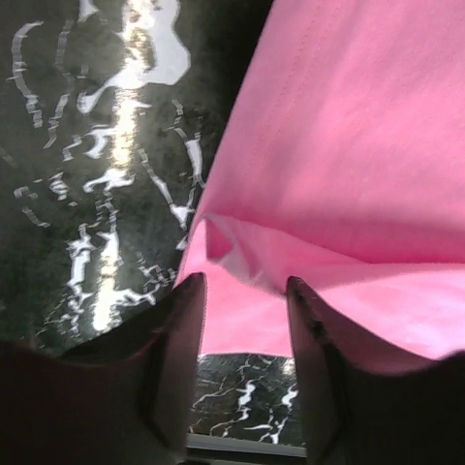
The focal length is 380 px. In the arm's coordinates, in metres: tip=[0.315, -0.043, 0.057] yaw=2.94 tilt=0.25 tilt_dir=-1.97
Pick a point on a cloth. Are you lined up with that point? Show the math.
Cloth: at (386, 171)
Where the gripper would land: (244, 269)
Error right in the picture: about 0.064 m
Error up in the picture: about 0.028 m
Picture right, in the arm's axes = (cos(yaw), sin(yaw)) = (cos(2.94), sin(2.94)) = (-0.980, 0.200)
Picture up, in the arm's axes = (-sin(yaw), cos(yaw)) = (-0.200, -0.980)
Move = error right * picture right + error up * picture up = 0.064 * (-0.980, 0.200) + 0.028 * (-0.200, -0.980) = (-0.068, -0.015) m
Target = tip + move = (0.315, -0.043) + (-0.068, -0.015) = (0.247, -0.058) m
Length of the move = sqrt((-0.068)^2 + (-0.015)^2) = 0.070 m
Lined up (within 0.02 m)? 0.070 >= 0.02, so no
